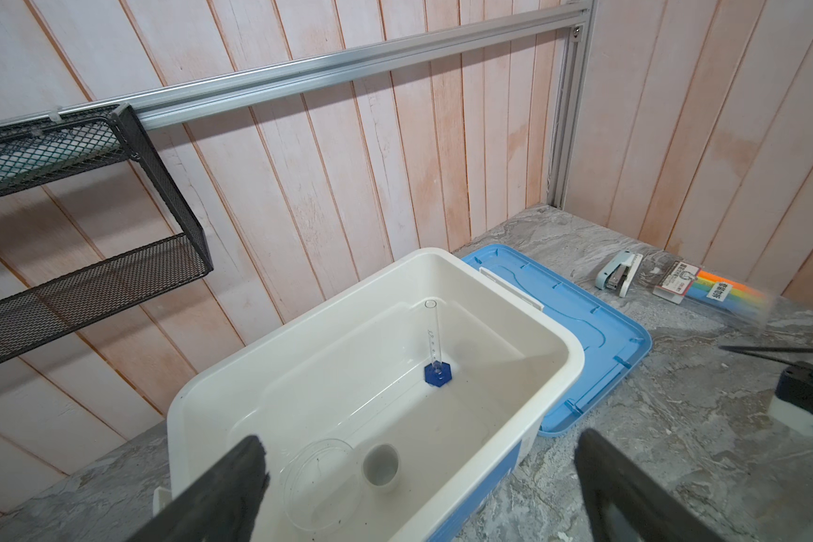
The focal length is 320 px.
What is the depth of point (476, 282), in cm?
36.6
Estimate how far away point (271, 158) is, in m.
0.433
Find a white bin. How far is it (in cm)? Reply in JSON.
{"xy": [509, 303], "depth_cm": 33.0}
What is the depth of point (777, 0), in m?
0.441
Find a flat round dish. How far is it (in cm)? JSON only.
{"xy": [319, 486], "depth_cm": 38.0}
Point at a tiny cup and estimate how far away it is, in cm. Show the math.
Position in the image: (382, 466)
Endpoints: (362, 468), (399, 468)
Span in the image = 399 - 362 = 37 px
Real span: about 4.2 cm
Depth = focal length * real span / span in the image = 320 * 4.2 / 37 = 36.3 cm
